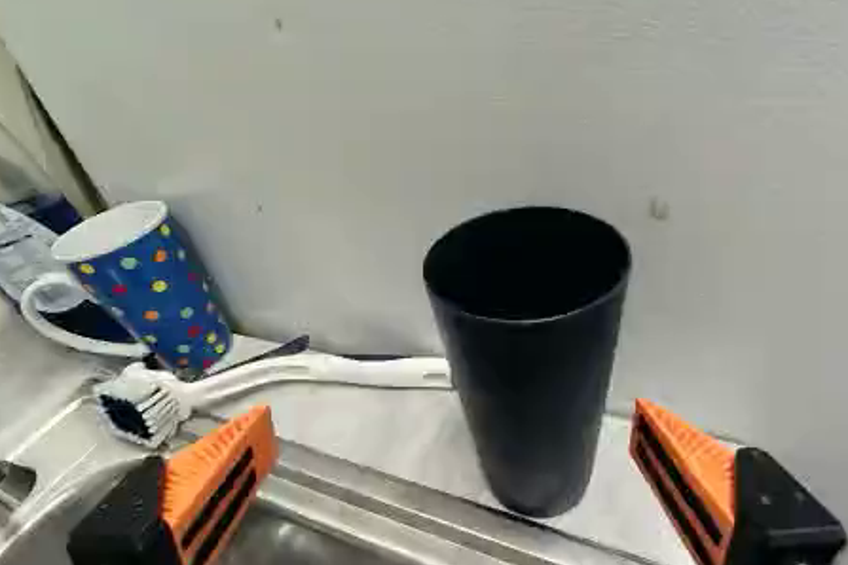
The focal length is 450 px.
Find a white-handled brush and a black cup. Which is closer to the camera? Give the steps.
White-handled brush: pixel (147, 404), depth: about 34.4 cm
Black cup: pixel (530, 281), depth: about 24.1 cm
Depths: 24.1 < 34.4
Closer: black cup
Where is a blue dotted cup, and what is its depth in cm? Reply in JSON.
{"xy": [129, 258], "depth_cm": 34.4}
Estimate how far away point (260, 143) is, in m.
0.303
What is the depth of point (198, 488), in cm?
12.8
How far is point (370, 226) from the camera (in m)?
0.308
